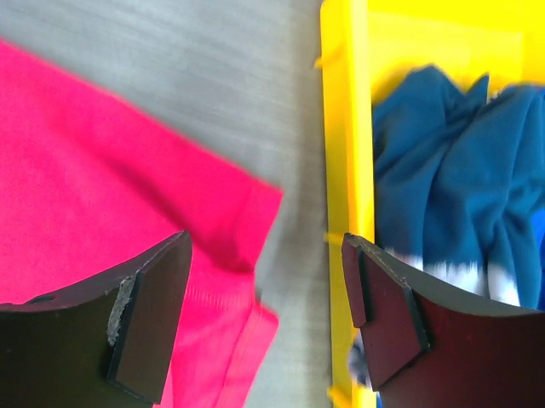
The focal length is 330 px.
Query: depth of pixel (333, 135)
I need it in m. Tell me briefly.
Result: Maybe 0.239 metres.
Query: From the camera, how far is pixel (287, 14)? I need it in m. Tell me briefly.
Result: Maybe 0.238 metres.
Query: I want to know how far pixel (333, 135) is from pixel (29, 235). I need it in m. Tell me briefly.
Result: Just about 0.202 metres.
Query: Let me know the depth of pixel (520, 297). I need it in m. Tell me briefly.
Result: I'd estimate 0.169 metres.
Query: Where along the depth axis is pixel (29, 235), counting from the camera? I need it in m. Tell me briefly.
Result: Pixel (29, 235) sits about 0.191 metres away.
